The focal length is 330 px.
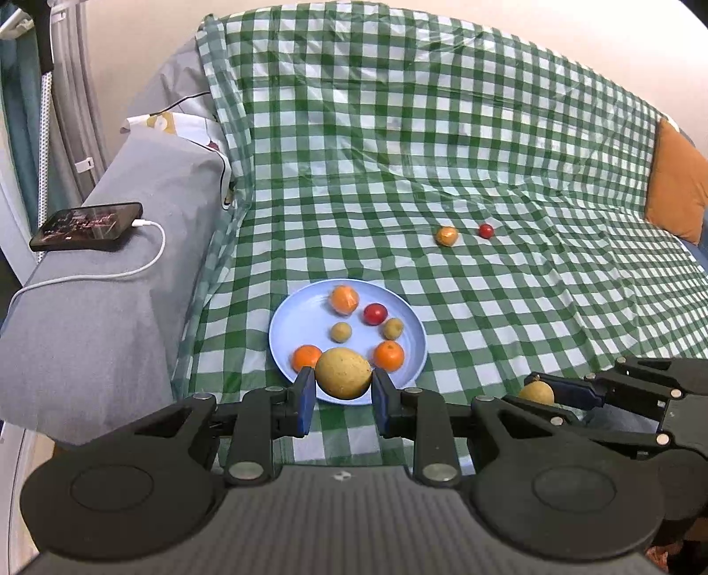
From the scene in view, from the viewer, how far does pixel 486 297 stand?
50.0 centimetres

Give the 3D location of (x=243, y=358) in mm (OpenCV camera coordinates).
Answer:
(-123, 77, 377)

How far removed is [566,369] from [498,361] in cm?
12.1

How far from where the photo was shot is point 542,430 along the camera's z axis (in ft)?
0.236

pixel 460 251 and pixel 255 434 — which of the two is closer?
pixel 255 434

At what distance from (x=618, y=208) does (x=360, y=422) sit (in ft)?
3.545

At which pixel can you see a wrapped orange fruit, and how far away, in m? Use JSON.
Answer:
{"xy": [446, 235], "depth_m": 0.573}

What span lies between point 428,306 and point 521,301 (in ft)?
0.573

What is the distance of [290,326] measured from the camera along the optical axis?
41.9cm

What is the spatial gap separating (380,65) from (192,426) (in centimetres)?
74.4

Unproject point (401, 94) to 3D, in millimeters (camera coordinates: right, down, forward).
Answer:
(122, -440, 623)

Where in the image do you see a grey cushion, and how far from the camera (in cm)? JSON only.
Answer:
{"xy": [132, 283], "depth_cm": 28.0}

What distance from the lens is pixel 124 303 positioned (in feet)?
0.871

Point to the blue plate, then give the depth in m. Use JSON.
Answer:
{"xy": [301, 322], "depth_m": 0.427}

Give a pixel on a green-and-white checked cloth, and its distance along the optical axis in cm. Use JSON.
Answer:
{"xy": [442, 132], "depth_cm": 68.1}

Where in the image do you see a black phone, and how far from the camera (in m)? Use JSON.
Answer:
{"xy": [89, 225], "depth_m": 0.284}

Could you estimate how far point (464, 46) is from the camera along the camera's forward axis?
0.563 metres

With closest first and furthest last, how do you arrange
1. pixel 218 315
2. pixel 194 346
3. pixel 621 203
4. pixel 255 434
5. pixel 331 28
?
pixel 255 434 → pixel 194 346 → pixel 218 315 → pixel 331 28 → pixel 621 203

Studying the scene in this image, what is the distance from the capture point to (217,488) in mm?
53

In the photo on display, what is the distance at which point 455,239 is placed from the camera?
1.907ft

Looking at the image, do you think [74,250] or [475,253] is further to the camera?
[475,253]

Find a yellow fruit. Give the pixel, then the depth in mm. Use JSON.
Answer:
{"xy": [343, 373], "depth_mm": 140}

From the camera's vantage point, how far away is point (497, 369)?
402 mm
